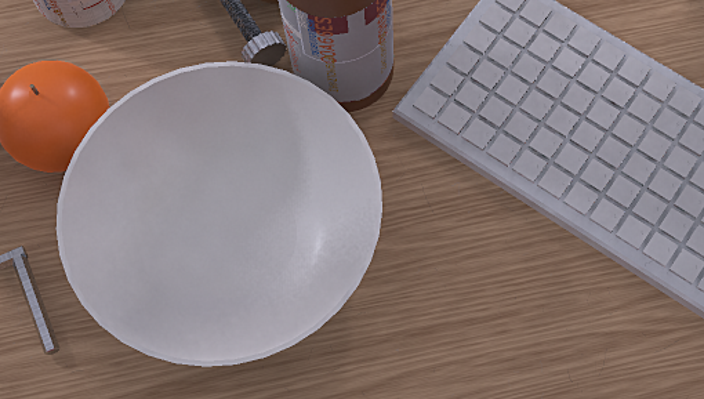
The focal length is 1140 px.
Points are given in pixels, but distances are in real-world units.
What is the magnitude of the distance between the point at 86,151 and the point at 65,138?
1.7 cm

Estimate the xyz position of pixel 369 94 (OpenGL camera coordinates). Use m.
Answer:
(0.011, 0.067, -0.733)

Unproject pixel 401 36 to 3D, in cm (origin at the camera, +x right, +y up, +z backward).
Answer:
(3.3, 11.0, -76.6)

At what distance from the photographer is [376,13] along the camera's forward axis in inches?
25.52

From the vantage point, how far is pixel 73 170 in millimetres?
680

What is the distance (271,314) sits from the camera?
68.9 centimetres

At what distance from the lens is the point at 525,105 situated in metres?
0.724

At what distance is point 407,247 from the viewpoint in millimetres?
712

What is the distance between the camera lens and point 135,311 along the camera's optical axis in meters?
0.678

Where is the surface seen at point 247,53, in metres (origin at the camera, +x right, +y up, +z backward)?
(-0.067, 0.095, -0.740)

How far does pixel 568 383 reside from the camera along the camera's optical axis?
26.65 inches

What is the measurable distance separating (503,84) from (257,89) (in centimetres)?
15.7

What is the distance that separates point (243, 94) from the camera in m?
0.714

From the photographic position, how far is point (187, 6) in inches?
30.77
